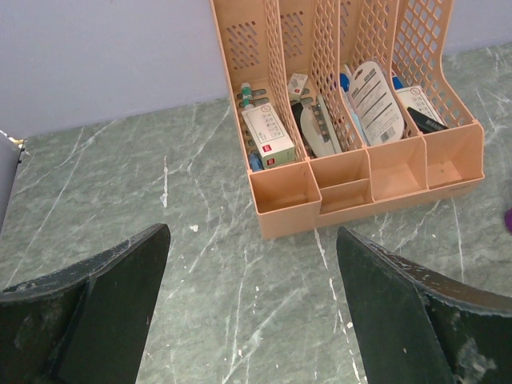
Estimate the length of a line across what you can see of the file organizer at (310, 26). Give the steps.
True size ≈ 33.4 cm
Edge pixels: (236, 120), (442, 73)
Size in pixels = √((442 - 236)² + (120 - 73)²) = 211 px
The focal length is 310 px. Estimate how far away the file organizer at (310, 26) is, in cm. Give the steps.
Distance = focal length × true size / size in pixels = 310 × 33.4 / 211 = 49.1 cm
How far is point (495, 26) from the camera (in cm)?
59.3
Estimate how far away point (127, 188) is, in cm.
53.4
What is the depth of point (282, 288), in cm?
42.8
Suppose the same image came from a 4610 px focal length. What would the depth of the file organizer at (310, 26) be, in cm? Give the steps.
Distance = focal length × true size / size in pixels = 4610 × 33.4 / 211 = 729.7 cm
